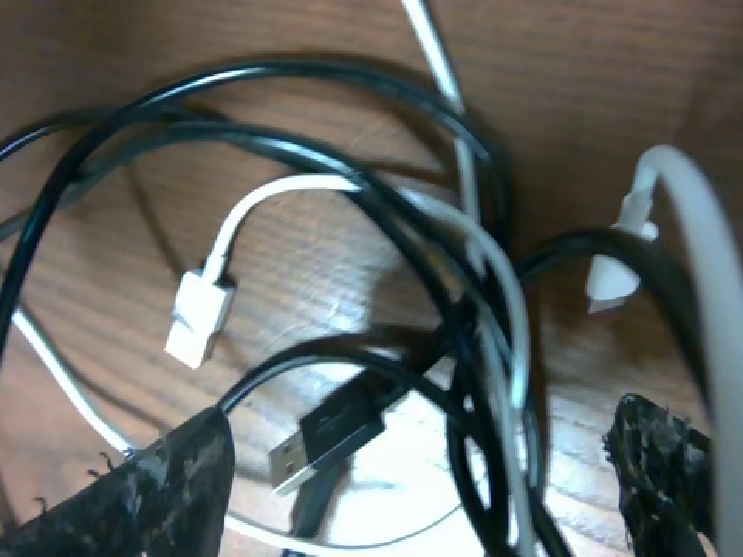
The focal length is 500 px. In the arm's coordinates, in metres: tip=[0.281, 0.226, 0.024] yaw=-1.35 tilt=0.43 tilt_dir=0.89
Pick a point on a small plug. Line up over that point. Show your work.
Small plug: at (205, 296)
Spot straight below the gripper: (438, 413)
Gap right in the picture ≈ -0.068 m
Gap up in the picture ≈ 0.025 m
Picture right, in the arm's axes = (cos(yaw), sin(yaw)) = (cos(-1.35), sin(-1.35)) = (0.219, -0.976)
Picture up, in the arm's axes = (-sin(yaw), cos(yaw)) = (0.976, 0.219)
Move = gap right * picture right + gap up * picture up = -0.068 * (0.219, -0.976) + 0.025 * (0.976, 0.219) = (0.010, 0.072) m
Goal = tip + move = (0.281, 0.226) + (0.010, 0.072) = (0.291, 0.298) m
Distance to move = sqrt(0.010^2 + 0.072^2) = 0.073 m
Lined up before the move (within 0.02 m)? 0.073 >= 0.02, so no
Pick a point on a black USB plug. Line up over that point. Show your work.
Black USB plug: at (342, 424)
Spot straight below the gripper: (438, 413)
Gap right in the picture ≈ -0.025 m
Gap up in the picture ≈ -0.006 m
Picture right, in the arm's axes = (cos(yaw), sin(yaw)) = (cos(-1.35), sin(-1.35)) = (0.219, -0.976)
Picture up, in the arm's axes = (-sin(yaw), cos(yaw)) = (0.976, 0.219)
Move = gap right * picture right + gap up * picture up = -0.025 * (0.219, -0.976) + (-0.006) * (0.976, 0.219) = (-0.011, 0.023) m
Goal = tip + move = (0.281, 0.226) + (-0.011, 0.023) = (0.270, 0.249) m
Distance to move = sqrt((-0.011)^2 + 0.023^2) = 0.025 m
Lined up before the move (within 0.02 m)? 0.025 >= 0.02, so no
